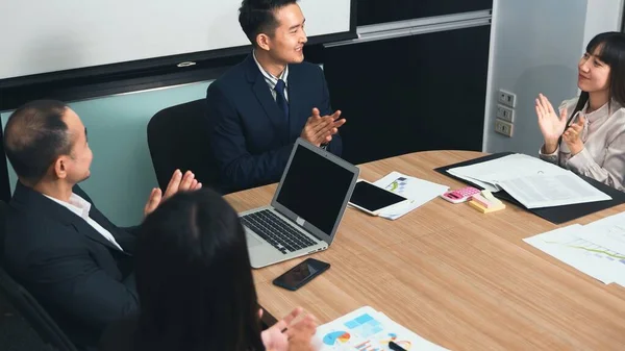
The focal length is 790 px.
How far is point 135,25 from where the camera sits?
10.2ft

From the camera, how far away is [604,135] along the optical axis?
108 inches

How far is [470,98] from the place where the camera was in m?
4.15

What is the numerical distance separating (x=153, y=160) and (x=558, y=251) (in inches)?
52.5

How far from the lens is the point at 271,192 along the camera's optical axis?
248 centimetres

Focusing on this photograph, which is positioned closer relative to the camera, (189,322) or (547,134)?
(189,322)

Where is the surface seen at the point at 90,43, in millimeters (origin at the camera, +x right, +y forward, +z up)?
(-855, 3035, 509)

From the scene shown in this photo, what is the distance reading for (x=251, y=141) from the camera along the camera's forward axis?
9.05 ft

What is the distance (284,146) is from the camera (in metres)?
2.79

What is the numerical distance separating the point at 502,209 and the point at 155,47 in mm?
1579

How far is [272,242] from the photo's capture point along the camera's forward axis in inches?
83.9

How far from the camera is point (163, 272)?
123 centimetres

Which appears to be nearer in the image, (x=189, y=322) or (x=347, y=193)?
(x=189, y=322)

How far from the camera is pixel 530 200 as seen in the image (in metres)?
2.36

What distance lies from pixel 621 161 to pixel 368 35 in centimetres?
142

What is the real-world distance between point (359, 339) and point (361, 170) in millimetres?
1024

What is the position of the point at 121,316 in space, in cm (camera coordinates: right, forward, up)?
(-43, 176, -31)

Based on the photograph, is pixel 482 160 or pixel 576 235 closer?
pixel 576 235

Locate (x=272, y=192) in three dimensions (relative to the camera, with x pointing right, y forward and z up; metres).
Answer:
(-0.13, 2.48, -0.05)

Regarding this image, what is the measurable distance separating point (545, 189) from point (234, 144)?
40.4 inches

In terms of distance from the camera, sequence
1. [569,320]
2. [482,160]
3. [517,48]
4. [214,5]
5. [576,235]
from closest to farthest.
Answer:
[569,320], [576,235], [482,160], [214,5], [517,48]

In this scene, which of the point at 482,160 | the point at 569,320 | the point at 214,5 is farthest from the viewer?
the point at 214,5

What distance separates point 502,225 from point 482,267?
27cm
